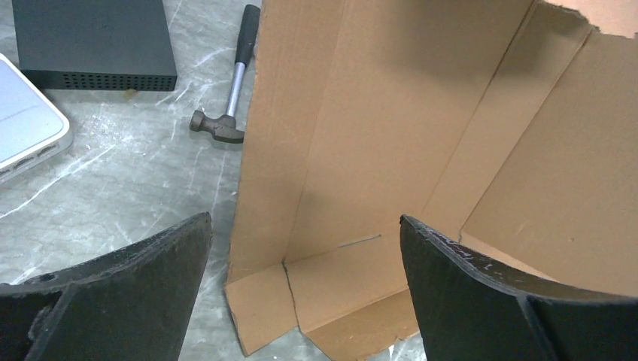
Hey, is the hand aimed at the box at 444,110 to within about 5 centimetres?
No
